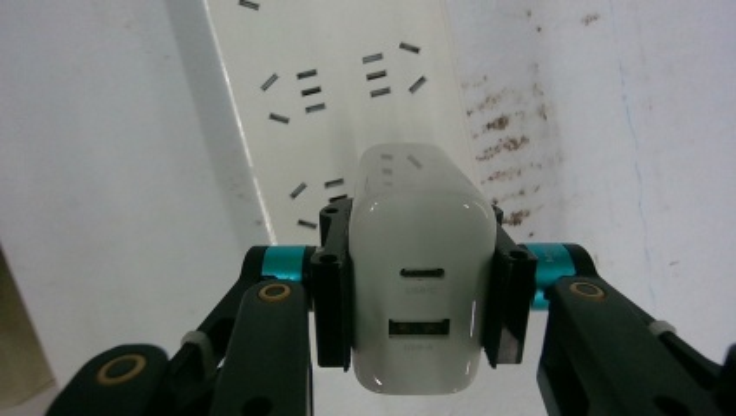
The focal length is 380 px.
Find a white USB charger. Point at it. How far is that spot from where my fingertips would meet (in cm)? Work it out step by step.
Where the fingertips would meet: pixel (397, 229), depth ≈ 11.2 cm
White USB charger: pixel (419, 286), depth ≈ 7.9 cm
Forward = object depth - fingertip depth = 7.9 - 11.2 = -3.3 cm
Right of the fingertips ≈ 0.2 cm
Down from the fingertips ≈ 1.0 cm
Straight-line distance = √(forward² + right² + down²) = √((-3.3)² + 0.2² + 1.0²) = 3.5 cm
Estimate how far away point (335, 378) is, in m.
0.190
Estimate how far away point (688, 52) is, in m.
0.169
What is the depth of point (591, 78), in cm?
17.0
